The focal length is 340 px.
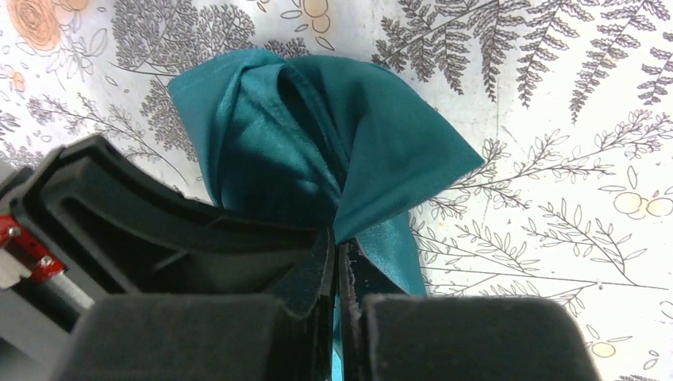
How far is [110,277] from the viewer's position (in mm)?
101

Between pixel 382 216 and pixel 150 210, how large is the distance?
0.083 m

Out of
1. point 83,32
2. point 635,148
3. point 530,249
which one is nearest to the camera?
point 635,148

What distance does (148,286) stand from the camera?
112 mm

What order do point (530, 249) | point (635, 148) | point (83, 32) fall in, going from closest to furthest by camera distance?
point (635, 148)
point (530, 249)
point (83, 32)

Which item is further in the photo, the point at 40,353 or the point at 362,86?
the point at 362,86

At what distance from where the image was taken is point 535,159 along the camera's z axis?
13.9 centimetres

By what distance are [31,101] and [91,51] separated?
76 mm

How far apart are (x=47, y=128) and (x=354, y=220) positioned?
23.4 centimetres

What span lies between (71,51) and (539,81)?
9.72 inches

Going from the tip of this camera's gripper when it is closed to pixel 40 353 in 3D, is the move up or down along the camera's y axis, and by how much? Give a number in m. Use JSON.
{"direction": "down", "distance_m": 0.028}

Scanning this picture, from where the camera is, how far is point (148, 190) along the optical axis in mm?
130

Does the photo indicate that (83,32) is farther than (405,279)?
Yes

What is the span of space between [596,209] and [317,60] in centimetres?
13.1

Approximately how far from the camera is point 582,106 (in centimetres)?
12.7

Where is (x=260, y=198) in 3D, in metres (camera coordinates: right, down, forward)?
(-0.041, 0.002, 0.179)

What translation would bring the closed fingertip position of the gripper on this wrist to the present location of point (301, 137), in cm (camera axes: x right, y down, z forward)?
(-1.6, -4.4, 0.6)

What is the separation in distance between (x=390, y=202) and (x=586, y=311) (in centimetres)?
11.0

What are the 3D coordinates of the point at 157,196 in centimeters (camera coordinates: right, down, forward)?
(-7.0, 0.1, 13.2)

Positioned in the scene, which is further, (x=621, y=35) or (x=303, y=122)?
(x=303, y=122)

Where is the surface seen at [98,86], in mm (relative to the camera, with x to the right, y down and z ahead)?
(-144, -64, 203)

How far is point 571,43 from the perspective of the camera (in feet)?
0.395

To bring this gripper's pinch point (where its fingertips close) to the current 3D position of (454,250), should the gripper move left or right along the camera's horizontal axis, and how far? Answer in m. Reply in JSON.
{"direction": "right", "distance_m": 0.057}

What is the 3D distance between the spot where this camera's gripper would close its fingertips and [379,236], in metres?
0.019

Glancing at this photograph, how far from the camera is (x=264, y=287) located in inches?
5.67

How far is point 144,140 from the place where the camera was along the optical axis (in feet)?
0.681

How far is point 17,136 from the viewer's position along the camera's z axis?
248 mm
